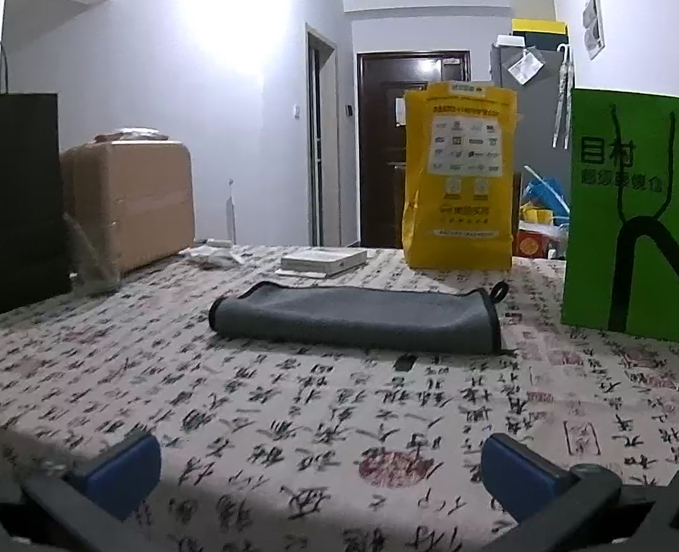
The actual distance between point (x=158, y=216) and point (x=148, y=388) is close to 57 centimeters.
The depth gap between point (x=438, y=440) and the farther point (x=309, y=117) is 360 centimeters.
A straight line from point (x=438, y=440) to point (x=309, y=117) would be 388 centimeters long.
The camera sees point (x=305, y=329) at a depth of 48 centimeters.
